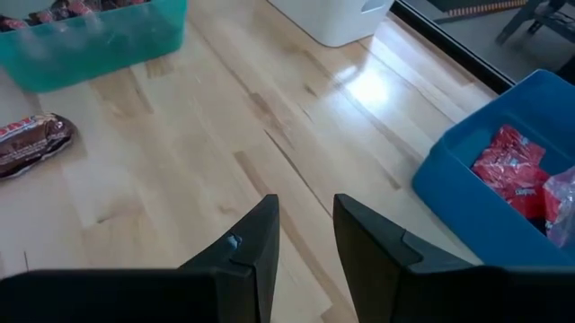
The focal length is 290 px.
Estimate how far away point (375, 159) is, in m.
0.310
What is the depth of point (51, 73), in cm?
26.5
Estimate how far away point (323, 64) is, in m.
0.391
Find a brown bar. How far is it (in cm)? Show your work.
Pixel: (32, 143)
Edge pixels: (23, 119), (41, 161)
Size in the image = √((41 − 23)² + (161 − 119)²) = 46 px
True size ≈ 3.5 cm
Distance = focal length × true size ÷ size in the image = 290 × 3.5 ÷ 46 = 22.1 cm
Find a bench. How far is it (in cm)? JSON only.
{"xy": [225, 153], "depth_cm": 27.7}
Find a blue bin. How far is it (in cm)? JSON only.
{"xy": [503, 206], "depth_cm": 22.1}
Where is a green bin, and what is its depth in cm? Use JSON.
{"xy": [90, 40], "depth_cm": 26.5}
